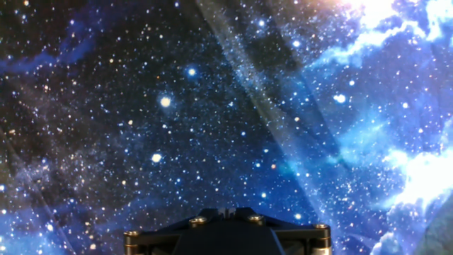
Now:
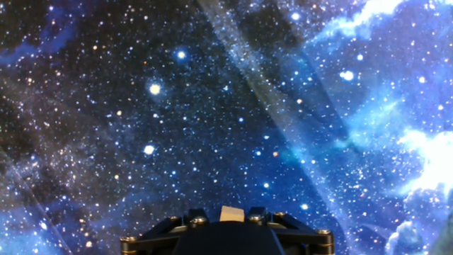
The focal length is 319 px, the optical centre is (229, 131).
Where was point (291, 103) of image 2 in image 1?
[289, 120]
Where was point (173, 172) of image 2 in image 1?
[178, 180]
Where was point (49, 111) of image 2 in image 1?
[62, 118]
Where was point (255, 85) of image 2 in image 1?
[258, 102]
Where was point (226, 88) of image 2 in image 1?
[231, 104]
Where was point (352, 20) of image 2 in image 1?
[346, 50]
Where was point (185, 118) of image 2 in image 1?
[191, 130]
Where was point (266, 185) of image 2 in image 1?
[263, 195]
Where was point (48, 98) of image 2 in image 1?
[62, 105]
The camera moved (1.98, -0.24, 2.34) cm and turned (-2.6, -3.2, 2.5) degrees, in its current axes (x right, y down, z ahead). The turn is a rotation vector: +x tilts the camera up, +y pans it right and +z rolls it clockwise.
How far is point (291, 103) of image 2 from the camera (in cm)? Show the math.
Same point in image 1: (289, 120)
Lens distortion: small
Corrected for the turn = (289, 120) rotated by (2.6, 3.2, -2.5) degrees = (307, 102)
Parallax in x = 307 - 291 = 16 px
Pixels from centre = 307 - 229 = 78 px
Depth = (focal length × move right - pixels from centre × move ahead) / parallax = (319 × 1.98 - 78 × 2.34) / 16 = (631.62 - 182.52) / 16 = 449.1 / 16 = 28.1 cm
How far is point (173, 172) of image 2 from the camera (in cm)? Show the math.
Same point in image 1: (178, 180)
Lens distortion: small
Corrected for the turn = (178, 180) rotated by (2.6, 3.2, -2.5) degrees = (198, 167)
Parallax in x = 198 - 173 = 25 px
Pixels from centre = 198 - 229 = -31 px
Depth = (focal length × move right - pixels from centre × move ahead) / parallax = (319 × 1.98 - (-31) × 2.34) / 25 = (631.62 - (-72.54)) / 25 = 704.16 / 25 = 28.2 cm
